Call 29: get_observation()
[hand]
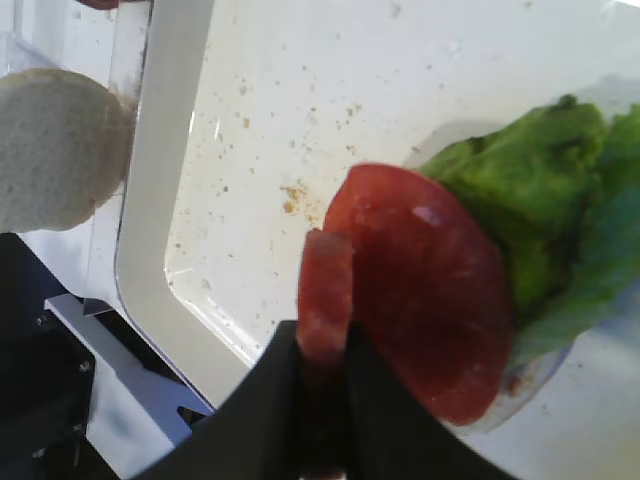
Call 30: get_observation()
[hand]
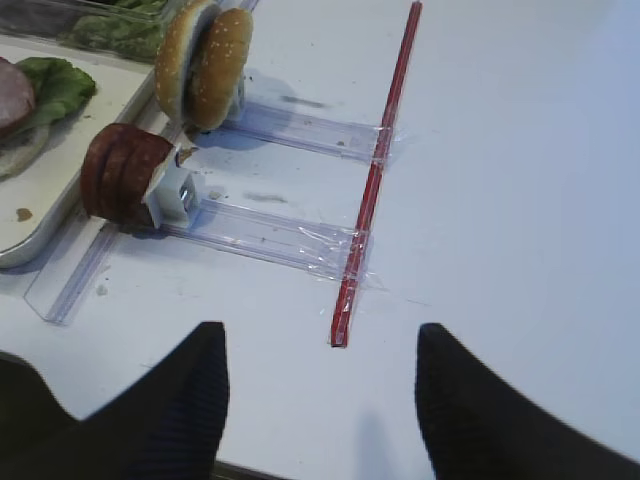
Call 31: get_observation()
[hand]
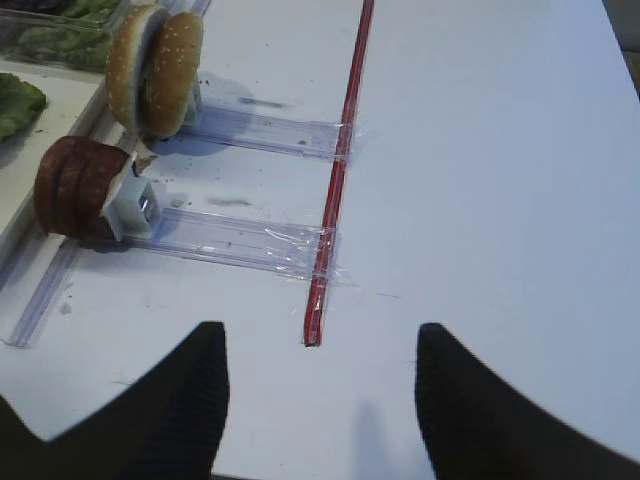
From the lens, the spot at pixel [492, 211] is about 36.8 centimetres away.
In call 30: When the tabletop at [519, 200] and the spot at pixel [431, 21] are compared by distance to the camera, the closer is the tabletop at [519, 200].
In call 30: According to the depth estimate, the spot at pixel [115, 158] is 29.3 centimetres from the camera.
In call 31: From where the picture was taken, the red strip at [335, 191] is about 37.0 centimetres away.
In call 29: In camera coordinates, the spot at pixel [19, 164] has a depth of 22.7 centimetres.
